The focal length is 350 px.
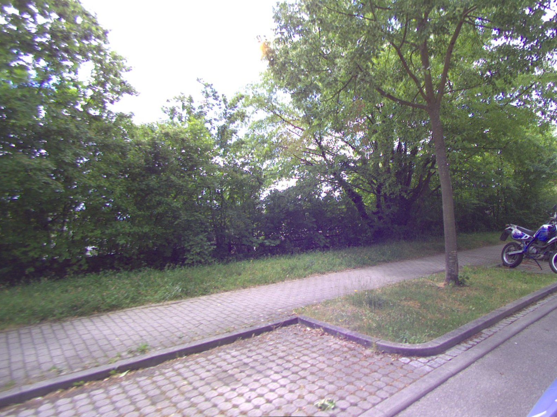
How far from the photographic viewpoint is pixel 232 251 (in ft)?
35.4

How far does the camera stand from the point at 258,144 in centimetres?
1379

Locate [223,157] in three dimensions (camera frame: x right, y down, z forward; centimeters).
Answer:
(-188, -171, 1200)

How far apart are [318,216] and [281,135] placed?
3.72m

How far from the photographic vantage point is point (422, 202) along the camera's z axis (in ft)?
42.5

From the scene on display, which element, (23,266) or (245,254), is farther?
(245,254)

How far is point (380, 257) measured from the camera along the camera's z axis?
9281mm

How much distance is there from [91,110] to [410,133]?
7.12 m

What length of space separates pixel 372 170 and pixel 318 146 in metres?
2.37

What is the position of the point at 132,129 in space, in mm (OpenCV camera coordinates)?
(-3186, -1667, 7673)

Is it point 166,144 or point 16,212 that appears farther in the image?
point 166,144

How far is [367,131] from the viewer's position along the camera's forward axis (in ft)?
18.1

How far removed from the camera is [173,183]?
26.2 feet

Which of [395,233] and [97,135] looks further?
[395,233]

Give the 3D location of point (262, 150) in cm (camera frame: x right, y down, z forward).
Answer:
(-53, -186, 1160)

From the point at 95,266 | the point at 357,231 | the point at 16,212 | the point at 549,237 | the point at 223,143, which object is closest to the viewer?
the point at 16,212

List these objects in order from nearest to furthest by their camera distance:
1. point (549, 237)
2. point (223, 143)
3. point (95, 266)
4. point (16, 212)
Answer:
point (16, 212) < point (549, 237) < point (95, 266) < point (223, 143)

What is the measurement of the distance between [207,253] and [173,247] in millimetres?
946

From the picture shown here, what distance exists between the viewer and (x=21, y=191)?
5522 mm

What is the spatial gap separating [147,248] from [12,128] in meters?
3.71

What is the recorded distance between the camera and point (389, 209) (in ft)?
42.6

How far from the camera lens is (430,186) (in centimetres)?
1730

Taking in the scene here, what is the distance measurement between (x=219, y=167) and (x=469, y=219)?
1345cm
